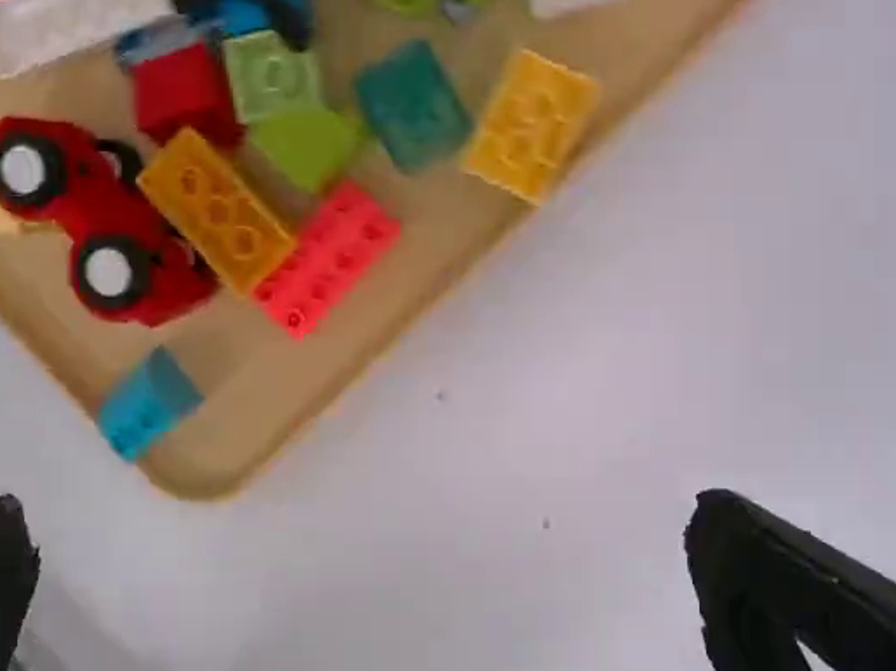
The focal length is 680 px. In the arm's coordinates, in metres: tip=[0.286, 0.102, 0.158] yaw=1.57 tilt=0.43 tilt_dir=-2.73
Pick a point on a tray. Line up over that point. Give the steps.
Tray: at (49, 287)
Spot straight below the gripper: (445, 338)
Gap right in the picture ≈ -0.182 m
Gap up in the picture ≈ 0.021 m
Picture right, in the arm's axes = (cos(yaw), sin(yaw)) = (cos(1.57), sin(1.57)) = (0.001, 1.000)
Picture up, in the arm's axes = (-sin(yaw), cos(yaw)) = (-1.000, 0.001)
Move = gap right × picture right + gap up × picture up = -0.182 × (0.001, 1.000) + 0.021 × (-1.000, 0.001) = (-0.021, -0.182) m
New position = tip + move = (0.286, 0.102) + (-0.021, -0.182) = (0.265, -0.080) m
Distance to move = √((-0.021)² + (-0.182)²) = 0.183 m
Lined up to begin with (within 0.02 m)? 0.183 ≥ 0.02, so no
